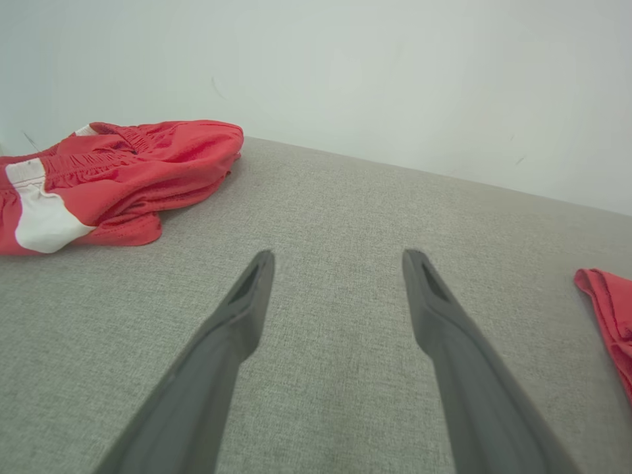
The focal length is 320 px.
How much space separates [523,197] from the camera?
39.6cm

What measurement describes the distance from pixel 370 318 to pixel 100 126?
0.342m

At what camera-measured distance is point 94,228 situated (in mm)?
228

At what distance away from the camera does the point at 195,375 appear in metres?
0.068

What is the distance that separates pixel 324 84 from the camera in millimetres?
566

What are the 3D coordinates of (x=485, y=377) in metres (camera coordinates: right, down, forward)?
(0.035, 0.029, 0.062)

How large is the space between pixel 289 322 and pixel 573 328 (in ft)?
0.659

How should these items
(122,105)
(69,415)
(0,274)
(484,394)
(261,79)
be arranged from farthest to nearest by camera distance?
(122,105) → (261,79) → (0,274) → (69,415) → (484,394)

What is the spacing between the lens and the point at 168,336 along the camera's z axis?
7.45 inches

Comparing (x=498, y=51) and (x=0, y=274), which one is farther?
(x=498, y=51)

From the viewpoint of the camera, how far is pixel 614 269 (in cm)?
27.3

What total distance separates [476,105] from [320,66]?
0.889ft

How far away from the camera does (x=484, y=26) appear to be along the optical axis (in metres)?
0.475

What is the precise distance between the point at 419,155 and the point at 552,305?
42.0 centimetres

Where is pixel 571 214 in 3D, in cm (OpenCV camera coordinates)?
(31.5, -2.9, 37.4)

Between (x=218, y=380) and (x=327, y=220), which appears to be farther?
(x=327, y=220)

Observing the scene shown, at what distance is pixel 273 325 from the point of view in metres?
0.198

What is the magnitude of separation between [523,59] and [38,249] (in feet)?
2.114

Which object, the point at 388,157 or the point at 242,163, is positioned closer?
the point at 242,163

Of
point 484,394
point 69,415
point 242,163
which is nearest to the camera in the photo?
point 484,394

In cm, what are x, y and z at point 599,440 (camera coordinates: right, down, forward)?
(15.7, 11.2, 15.6)

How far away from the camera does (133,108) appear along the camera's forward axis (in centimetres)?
66.2

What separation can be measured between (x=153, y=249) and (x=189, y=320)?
0.247 feet
